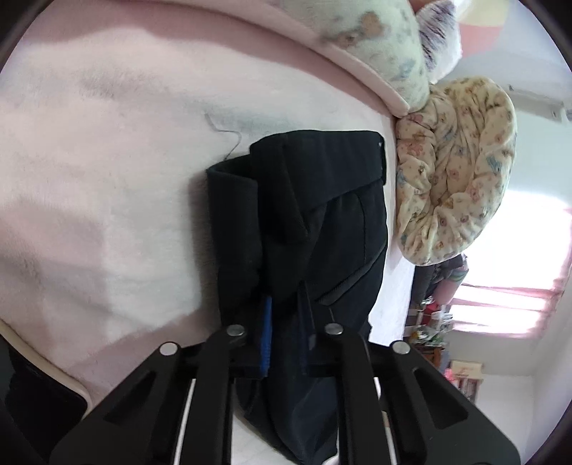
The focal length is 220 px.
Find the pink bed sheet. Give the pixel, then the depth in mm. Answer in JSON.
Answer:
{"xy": [107, 179], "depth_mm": 70}

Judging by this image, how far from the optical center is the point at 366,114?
0.285 m

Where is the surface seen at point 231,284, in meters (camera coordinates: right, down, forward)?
(-0.026, 0.024, 0.103)

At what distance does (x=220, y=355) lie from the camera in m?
0.063

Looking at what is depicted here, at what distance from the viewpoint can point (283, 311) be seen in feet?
0.381

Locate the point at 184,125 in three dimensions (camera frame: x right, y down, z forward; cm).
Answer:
(-5.2, -5.6, 9.5)

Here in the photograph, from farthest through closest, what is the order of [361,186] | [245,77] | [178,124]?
[361,186], [245,77], [178,124]

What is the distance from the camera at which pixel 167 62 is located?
0.250 feet

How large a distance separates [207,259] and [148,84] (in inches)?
3.96

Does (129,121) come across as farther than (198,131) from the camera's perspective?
No

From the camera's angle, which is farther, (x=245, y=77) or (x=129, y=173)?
(x=245, y=77)

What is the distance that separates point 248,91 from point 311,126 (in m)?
0.074

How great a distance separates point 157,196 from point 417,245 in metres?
0.526

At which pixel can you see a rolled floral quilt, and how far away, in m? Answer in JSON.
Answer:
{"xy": [458, 172], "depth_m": 0.386}

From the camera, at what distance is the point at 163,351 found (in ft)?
0.199

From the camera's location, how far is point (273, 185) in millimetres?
103

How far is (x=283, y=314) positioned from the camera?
117 millimetres

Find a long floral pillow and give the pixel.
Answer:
(358,39)

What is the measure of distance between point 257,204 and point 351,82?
10.08 inches

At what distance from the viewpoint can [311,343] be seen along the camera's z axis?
0.073 metres
